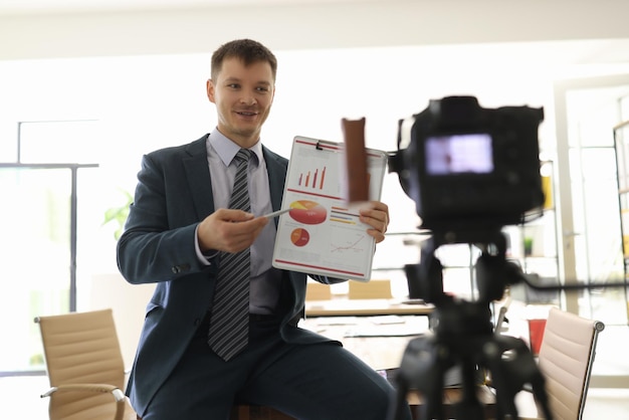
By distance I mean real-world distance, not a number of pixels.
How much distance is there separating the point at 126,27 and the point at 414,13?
2.44 metres

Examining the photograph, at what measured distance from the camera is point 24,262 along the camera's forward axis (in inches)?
254

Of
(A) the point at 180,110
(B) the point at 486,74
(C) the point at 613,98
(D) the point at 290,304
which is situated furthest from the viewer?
(A) the point at 180,110

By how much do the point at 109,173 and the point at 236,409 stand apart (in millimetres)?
5996

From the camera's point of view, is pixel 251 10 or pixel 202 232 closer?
pixel 202 232

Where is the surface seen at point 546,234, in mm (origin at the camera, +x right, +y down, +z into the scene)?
(3307, 352, 7902)

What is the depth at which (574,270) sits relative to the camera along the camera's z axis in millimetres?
4414

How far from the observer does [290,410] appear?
4.42 feet

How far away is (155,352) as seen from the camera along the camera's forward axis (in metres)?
1.33

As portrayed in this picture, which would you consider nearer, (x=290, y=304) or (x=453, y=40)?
(x=290, y=304)

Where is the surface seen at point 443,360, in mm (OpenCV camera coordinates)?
(180, 209, 770)

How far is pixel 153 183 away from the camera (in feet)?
4.75

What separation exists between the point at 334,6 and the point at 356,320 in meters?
2.66

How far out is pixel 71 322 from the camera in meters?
2.79

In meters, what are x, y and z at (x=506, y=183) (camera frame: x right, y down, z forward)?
(0.27, -0.04, 0.77)

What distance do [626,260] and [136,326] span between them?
4.20 metres

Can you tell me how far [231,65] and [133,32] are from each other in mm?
3576

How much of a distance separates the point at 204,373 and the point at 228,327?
0.39ft

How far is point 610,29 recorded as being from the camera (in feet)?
15.0

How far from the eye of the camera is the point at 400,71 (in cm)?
552

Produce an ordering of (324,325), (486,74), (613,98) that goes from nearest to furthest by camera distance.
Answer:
1. (324,325)
2. (613,98)
3. (486,74)

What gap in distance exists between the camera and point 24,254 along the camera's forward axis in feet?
21.1

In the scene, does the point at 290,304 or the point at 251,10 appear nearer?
the point at 290,304
